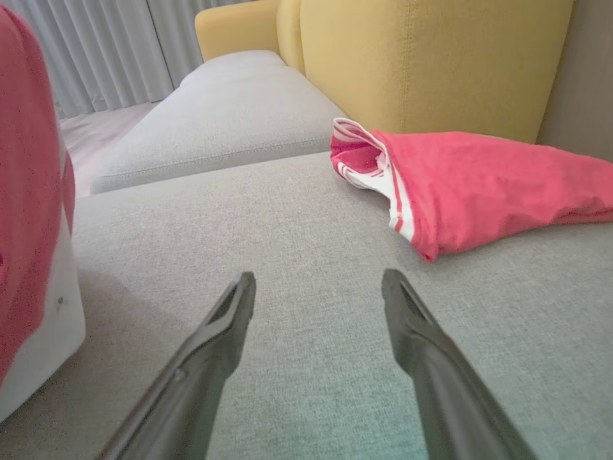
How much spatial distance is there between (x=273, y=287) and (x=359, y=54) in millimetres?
626

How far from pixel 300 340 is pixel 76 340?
0.396 ft

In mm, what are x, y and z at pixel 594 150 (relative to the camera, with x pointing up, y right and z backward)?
(136, 487, -517)

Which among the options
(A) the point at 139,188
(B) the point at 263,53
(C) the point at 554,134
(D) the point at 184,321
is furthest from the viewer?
(B) the point at 263,53

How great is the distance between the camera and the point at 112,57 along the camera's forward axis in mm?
3249

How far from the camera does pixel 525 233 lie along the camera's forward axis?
0.223m

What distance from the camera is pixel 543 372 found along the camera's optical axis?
0.467 ft

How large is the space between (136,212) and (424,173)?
27.1cm

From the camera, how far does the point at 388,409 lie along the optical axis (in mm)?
137

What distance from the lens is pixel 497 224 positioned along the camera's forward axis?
0.699 feet

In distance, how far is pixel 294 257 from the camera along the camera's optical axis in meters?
0.225

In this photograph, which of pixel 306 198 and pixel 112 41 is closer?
pixel 306 198

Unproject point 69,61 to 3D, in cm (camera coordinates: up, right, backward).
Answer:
(166.1, -233.4, -319.9)

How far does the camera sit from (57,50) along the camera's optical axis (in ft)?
10.278

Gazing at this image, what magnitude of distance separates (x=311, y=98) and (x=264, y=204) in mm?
592

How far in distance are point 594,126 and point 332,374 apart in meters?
0.636

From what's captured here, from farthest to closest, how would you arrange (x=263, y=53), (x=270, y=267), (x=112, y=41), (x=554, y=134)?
(x=112, y=41), (x=263, y=53), (x=554, y=134), (x=270, y=267)

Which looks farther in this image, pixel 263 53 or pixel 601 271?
pixel 263 53

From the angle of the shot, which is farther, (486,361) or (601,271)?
(601,271)

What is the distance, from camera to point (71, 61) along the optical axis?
10.502 ft

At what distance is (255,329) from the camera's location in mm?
178

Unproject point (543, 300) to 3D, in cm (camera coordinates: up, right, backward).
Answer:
(-4.1, 13.8, -17.5)

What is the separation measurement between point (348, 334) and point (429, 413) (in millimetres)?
107
